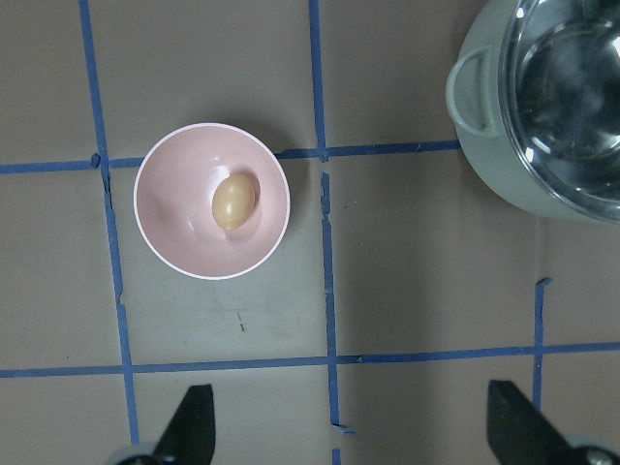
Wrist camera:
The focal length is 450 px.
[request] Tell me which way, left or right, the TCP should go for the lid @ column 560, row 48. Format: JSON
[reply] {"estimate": "right"}
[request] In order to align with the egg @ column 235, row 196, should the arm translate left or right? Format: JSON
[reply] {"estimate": "left"}
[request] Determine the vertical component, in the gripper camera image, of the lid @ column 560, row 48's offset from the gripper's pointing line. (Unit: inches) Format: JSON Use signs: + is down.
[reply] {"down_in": -8.0}
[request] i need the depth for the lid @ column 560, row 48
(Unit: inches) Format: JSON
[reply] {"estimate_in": 16.9}
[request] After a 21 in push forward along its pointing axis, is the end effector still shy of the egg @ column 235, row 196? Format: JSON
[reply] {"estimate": false}
